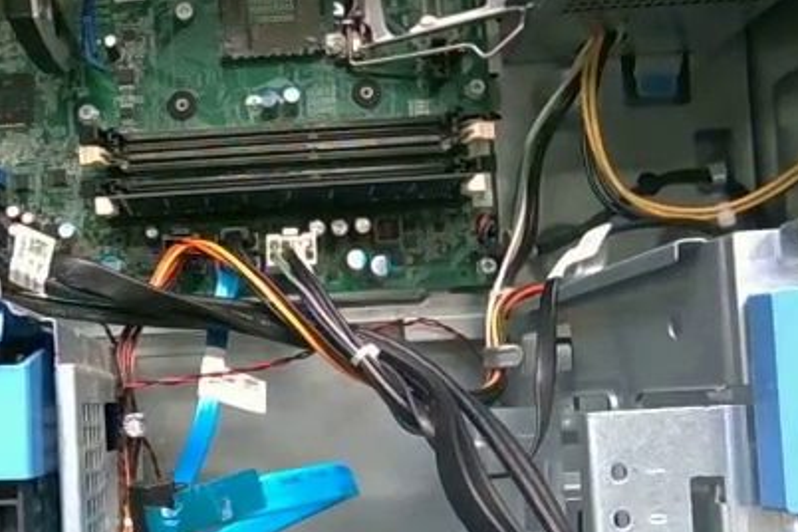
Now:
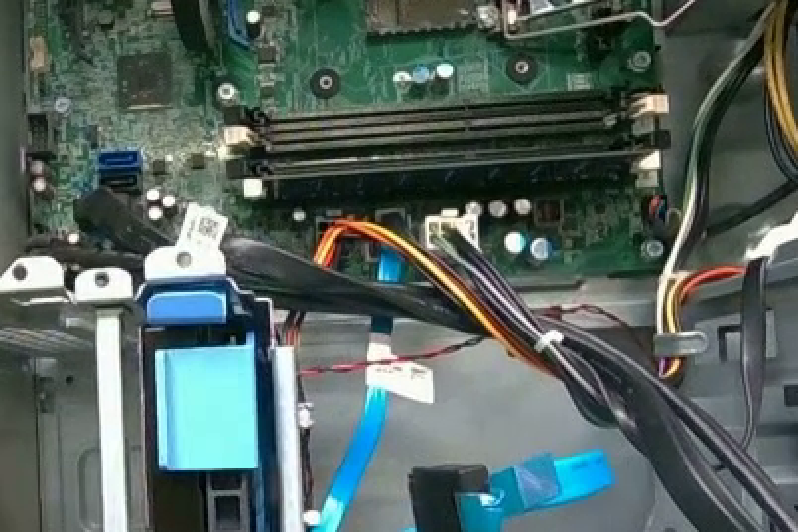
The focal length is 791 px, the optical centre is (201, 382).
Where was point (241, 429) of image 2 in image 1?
[14, 442]
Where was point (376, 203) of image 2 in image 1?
[225, 221]
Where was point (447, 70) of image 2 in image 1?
[294, 94]
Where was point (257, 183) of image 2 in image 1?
[106, 202]
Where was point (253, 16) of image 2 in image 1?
[110, 41]
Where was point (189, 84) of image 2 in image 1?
[52, 104]
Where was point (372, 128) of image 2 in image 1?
[221, 149]
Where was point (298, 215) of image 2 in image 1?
[151, 232]
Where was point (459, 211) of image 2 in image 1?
[300, 229]
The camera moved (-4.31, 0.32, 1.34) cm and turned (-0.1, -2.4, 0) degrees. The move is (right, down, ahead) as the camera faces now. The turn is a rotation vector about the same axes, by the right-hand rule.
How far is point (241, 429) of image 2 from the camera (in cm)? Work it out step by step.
Match in image 1: (14, 442)
Lens distortion: small
With the camera's turn undone = (14, 442) rotated by (0.1, 2.4, 0) degrees = (49, 440)
Disparity in x = 49 - 241 = -192 px
Pixels from centre = 49 - 201 = -152 px
Depth = (focal length * move right - pixels from centre * move ahead) / disparity = (791 * (-4.31) - (-152) * 1.34) / (-192) = (-3409.21 - (-203.68)) / (-192) = -3205.53 / (-192) = 16.7 cm
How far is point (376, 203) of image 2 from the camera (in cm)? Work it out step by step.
Match in image 1: (225, 221)
Lens distortion: small
With the camera's turn undone = (225, 221) rotated by (0.1, 2.4, 0) degrees = (258, 219)
Disparity in x = 258 - 376 = -118 px
Pixels from centre = 258 - 201 = 57 px
Depth = (focal length * move right - pixels from centre * move ahead) / disparity = (791 * (-4.31) - 57 * 1.34) / (-118) = (-3409.21 - 76.38) / (-118) = -3485.59 / (-118) = 29.5 cm
